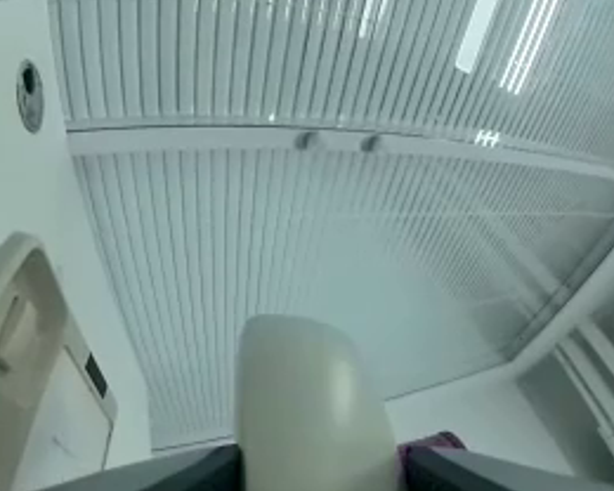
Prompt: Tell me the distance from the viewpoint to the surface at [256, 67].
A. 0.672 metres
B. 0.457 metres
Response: B. 0.457 metres

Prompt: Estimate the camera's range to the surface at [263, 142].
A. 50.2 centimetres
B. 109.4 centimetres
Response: A. 50.2 centimetres

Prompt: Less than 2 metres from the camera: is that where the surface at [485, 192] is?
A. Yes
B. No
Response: A. Yes

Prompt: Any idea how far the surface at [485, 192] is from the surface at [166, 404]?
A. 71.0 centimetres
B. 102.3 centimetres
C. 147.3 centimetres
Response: B. 102.3 centimetres

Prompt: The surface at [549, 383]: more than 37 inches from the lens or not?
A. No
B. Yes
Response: B. Yes

